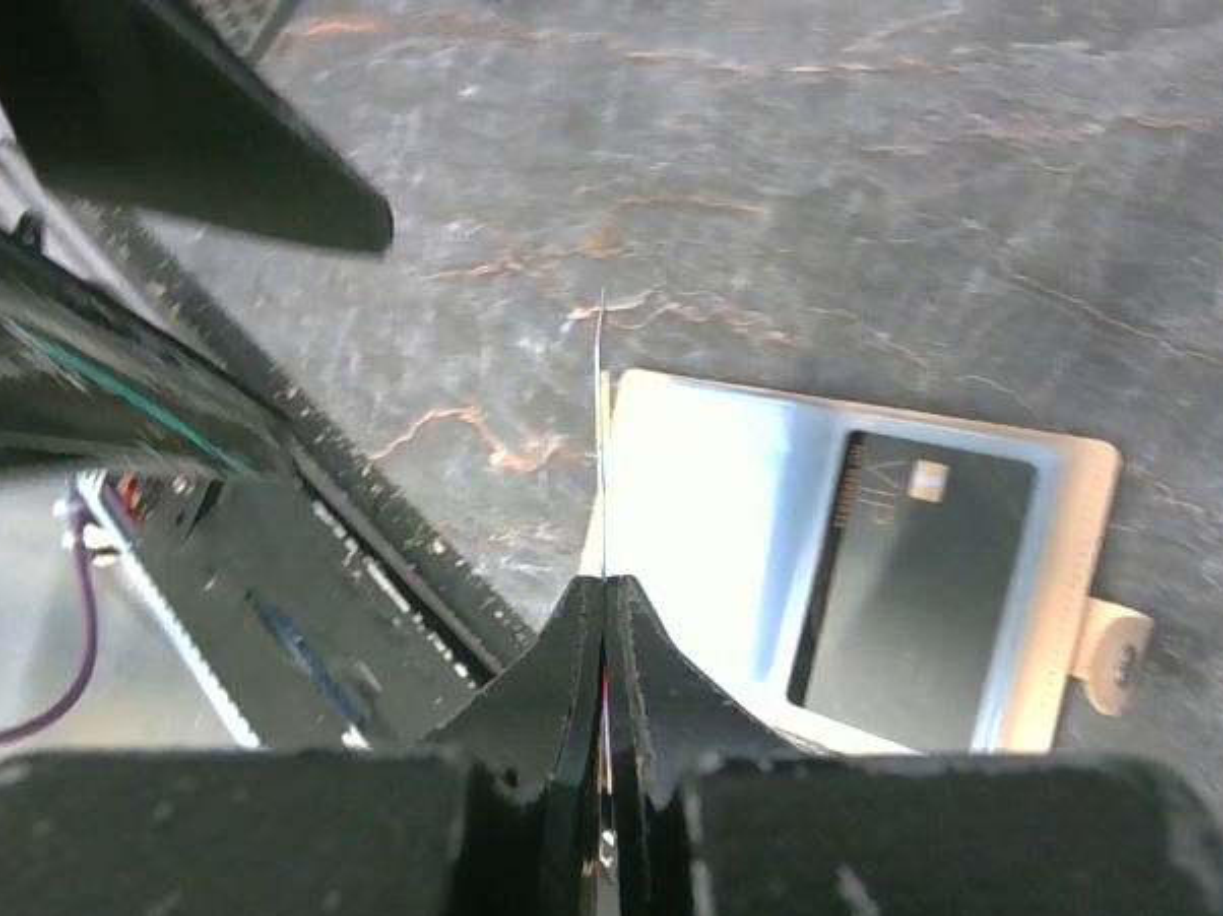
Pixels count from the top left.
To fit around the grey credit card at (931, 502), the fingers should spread five centimetres.
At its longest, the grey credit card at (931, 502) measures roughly nine centimetres.
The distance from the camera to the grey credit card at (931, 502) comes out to twenty-five centimetres.
